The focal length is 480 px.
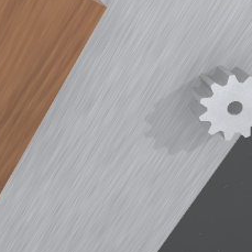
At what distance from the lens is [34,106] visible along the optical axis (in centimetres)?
24.4

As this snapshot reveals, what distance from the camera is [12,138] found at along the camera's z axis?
249 mm

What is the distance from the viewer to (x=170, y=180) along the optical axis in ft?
1.12

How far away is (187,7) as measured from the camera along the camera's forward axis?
0.972 ft
